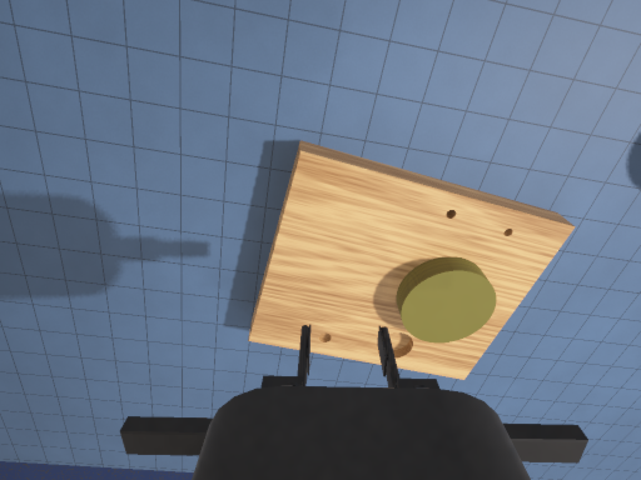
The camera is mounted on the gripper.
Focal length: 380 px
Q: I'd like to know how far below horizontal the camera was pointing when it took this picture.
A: 59°
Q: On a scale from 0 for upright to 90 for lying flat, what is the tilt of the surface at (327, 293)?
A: 90°
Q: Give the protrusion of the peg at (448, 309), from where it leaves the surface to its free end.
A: 0.6 inches
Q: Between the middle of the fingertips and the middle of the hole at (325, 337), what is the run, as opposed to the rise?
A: 2.6 inches
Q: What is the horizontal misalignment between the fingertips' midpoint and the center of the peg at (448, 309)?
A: 2.9 inches
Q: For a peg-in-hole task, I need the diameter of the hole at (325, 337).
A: 0.3 inches
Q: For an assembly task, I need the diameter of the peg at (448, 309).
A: 2.2 inches
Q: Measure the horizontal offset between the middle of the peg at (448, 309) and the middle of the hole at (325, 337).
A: 3.1 inches
